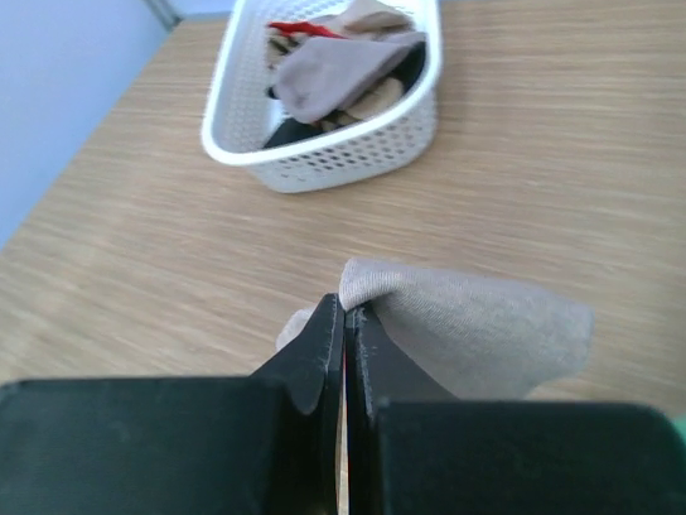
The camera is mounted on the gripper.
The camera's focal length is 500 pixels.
Judging by eye, the spot at <493, 59> is 50.2 cm from the camera.
The depth offset of the spot at <25, 14> relative to the spot at <646, 123> is 32.0 cm.
The range from the camera to the spot at <565, 104> is 44.0 cm.
